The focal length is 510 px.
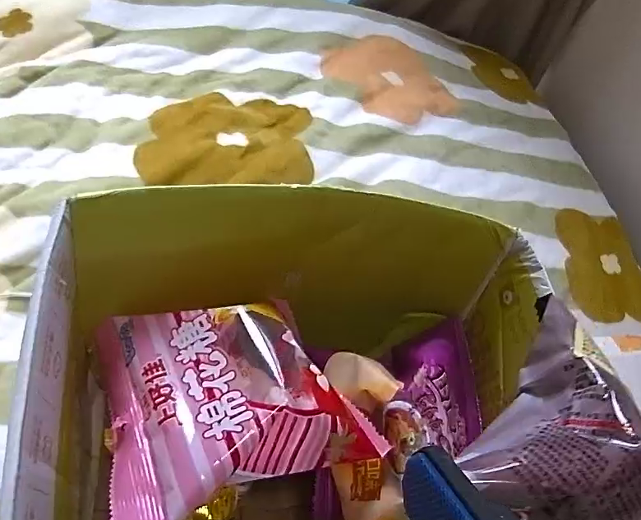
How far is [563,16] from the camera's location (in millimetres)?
1159

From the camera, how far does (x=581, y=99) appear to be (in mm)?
1176

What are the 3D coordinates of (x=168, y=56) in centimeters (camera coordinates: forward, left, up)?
(79.9, 24.4, 35.8)

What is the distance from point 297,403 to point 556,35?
4.557ft

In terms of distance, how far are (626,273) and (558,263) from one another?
0.672 feet

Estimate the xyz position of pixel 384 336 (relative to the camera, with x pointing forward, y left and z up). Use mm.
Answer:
(313, -41, -47)

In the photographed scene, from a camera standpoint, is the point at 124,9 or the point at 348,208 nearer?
the point at 348,208

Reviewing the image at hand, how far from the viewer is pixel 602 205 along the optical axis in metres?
0.96

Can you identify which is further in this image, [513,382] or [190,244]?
[513,382]

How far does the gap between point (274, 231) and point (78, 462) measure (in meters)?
0.15

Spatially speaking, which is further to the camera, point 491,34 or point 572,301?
point 491,34

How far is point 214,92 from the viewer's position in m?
0.77

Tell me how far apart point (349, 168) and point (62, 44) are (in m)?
0.52

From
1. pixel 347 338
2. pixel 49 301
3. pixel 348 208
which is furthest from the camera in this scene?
pixel 347 338

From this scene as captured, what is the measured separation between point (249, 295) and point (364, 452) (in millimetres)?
105

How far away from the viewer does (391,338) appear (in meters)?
0.31

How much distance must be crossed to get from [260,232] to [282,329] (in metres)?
0.05

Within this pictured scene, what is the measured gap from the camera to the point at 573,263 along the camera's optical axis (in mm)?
816

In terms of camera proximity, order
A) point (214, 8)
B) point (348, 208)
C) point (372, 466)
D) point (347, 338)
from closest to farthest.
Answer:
point (372, 466)
point (348, 208)
point (347, 338)
point (214, 8)

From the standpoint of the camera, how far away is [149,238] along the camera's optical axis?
222 mm

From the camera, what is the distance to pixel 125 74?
29.18 inches

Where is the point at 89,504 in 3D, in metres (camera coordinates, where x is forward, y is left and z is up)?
(0.219, 0.115, -0.128)

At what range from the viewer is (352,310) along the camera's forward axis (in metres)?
0.30
